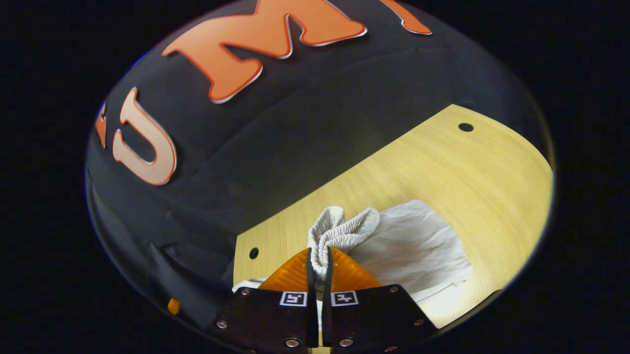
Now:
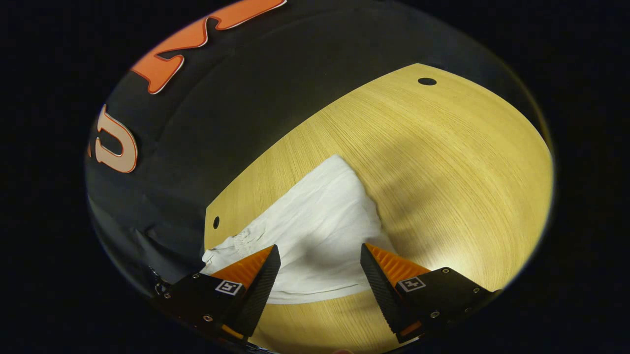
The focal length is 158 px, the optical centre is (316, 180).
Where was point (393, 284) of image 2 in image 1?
on the gripper
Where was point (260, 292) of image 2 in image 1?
on the gripper
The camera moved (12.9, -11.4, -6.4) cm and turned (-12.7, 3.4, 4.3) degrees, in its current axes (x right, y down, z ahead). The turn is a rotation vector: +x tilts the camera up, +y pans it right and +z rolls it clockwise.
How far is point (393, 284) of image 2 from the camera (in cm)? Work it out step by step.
Same point in image 1: it moves with the camera, so can't triangulate
Depth ≈ 6.9 cm
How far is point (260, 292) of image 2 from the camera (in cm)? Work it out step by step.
Same point in image 1: it moves with the camera, so can't triangulate
Depth ≈ 7.5 cm
